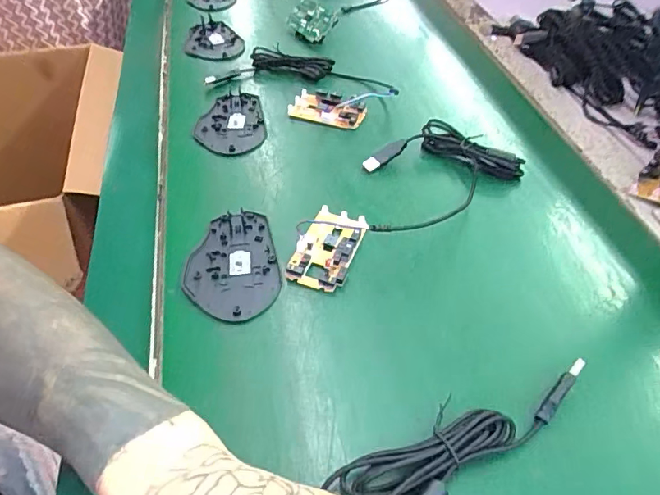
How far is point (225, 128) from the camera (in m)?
0.52
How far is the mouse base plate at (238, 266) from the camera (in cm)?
39.2
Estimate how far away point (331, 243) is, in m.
0.39
